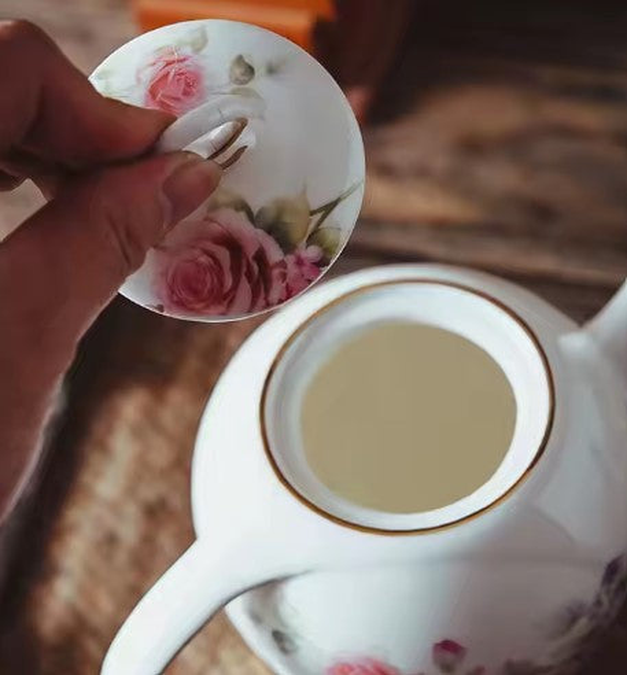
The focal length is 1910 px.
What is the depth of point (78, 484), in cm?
61.1
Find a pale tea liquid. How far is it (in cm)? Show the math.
Position in the image: (408, 417)
Opposite edges: (303, 434), (515, 404)
Span in the image = √((515 - 303)² + (434 - 404)²) = 214 px
Actual span ≈ 5.9 cm
Distance = focal length · actual span / span in the image = 1910 · 5.9 / 214 = 52.7 cm
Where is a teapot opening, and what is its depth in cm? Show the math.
Position in the image: (408, 415)
Opposite edges: (265, 436), (550, 376)
Span in the image = √((550 - 265)² + (436 - 376)²) = 291 px
Actual span ≈ 7.9 cm
Distance = focal length · actual span / span in the image = 1910 · 7.9 / 291 = 51.9 cm
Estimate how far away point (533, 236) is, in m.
0.653
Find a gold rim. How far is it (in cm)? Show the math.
Position in the image: (424, 528)
Opposite edges: (265, 441), (550, 372)
Span in the image = √((550 - 265)² + (441 - 372)²) = 293 px
Actual span ≈ 7.1 cm
Distance = focal length · actual span / span in the image = 1910 · 7.1 / 293 = 46.3 cm
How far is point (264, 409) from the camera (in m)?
0.480
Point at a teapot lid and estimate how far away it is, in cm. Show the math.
Position in the image: (261, 159)
Opposite edges: (220, 22), (264, 310)
Span in the image = √((264 - 220)² + (310 - 22)²) = 291 px
Actual span ≈ 6.8 cm
Distance = focal length · actual span / span in the image = 1910 · 6.8 / 291 = 44.6 cm
